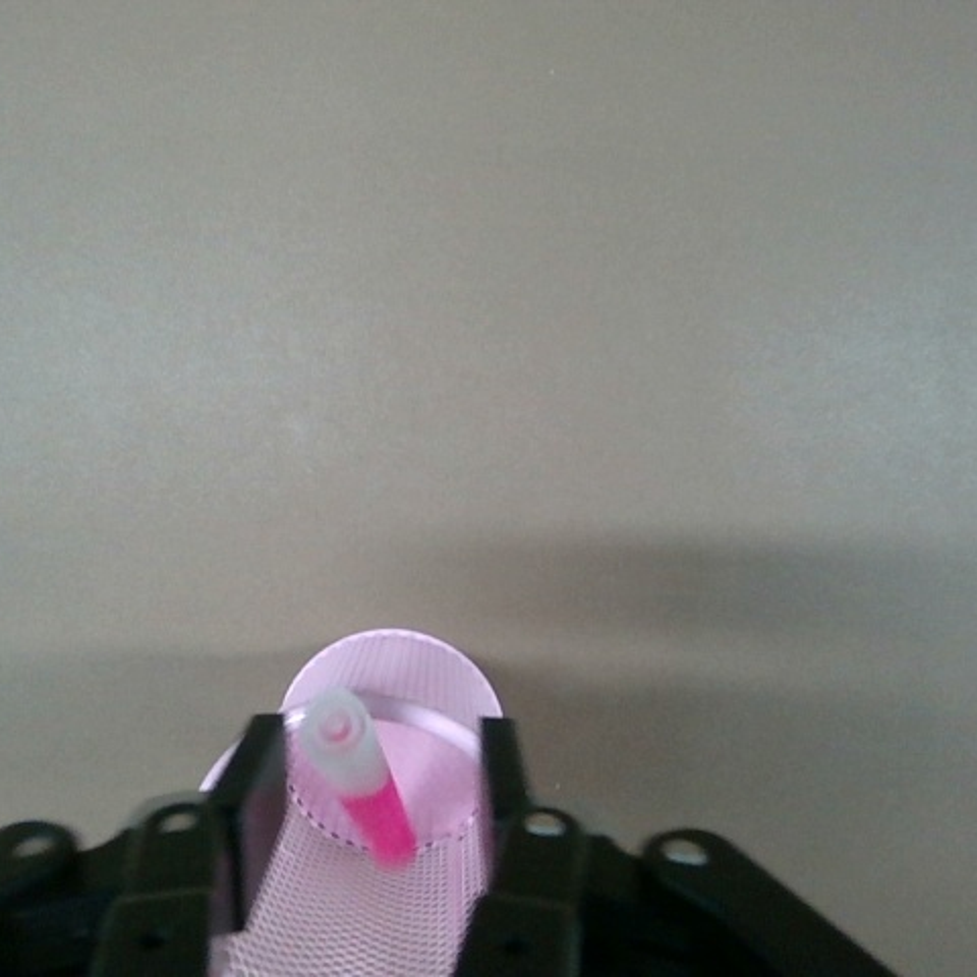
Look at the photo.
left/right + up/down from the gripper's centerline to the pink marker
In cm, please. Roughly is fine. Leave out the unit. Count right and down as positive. (-1, -1)
